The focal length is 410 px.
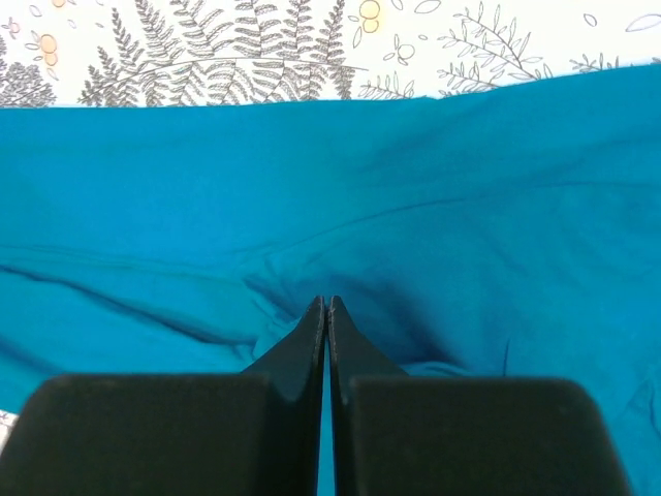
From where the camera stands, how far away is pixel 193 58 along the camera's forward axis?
0.659 ft

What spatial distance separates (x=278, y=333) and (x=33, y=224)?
0.561 ft

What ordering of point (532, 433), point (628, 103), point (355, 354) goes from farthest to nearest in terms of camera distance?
point (628, 103), point (355, 354), point (532, 433)

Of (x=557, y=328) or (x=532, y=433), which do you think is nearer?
(x=532, y=433)

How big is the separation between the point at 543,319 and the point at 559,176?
61 millimetres

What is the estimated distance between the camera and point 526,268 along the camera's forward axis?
0.171 meters

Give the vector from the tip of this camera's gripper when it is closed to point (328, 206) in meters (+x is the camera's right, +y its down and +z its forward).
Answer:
(0.000, -0.041, 0.043)

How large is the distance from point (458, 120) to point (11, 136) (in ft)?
0.800

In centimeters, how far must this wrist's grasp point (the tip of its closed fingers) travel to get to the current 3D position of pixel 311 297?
5.6

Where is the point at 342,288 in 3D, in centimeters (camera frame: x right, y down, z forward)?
(0.6, 1.8, 19.8)

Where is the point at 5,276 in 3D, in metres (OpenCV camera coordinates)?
(-0.215, 0.016, 0.265)

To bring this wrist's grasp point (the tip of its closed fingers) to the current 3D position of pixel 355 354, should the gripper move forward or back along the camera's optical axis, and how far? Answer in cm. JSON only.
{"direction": "back", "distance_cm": 5.9}

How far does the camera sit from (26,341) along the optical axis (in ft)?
0.894

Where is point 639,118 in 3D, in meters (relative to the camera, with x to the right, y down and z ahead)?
(0.110, -0.048, 0.143)

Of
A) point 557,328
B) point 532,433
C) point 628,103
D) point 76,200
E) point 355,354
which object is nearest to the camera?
point 532,433

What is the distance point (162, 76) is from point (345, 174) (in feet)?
0.362

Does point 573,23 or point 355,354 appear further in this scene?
point 573,23

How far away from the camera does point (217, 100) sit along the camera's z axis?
0.663ft

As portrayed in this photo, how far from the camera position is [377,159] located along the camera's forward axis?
0.594 feet

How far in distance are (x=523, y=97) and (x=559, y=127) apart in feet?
0.060

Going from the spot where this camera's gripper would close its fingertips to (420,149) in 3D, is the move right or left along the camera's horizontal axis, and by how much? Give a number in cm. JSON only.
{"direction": "right", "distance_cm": 4.0}

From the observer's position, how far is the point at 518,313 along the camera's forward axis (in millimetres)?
176

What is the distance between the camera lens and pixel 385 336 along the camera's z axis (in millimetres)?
198

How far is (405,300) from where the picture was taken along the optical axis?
18.9cm

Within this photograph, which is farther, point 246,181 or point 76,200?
point 76,200

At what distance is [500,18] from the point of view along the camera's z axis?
0.527 ft

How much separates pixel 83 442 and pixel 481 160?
0.165 metres
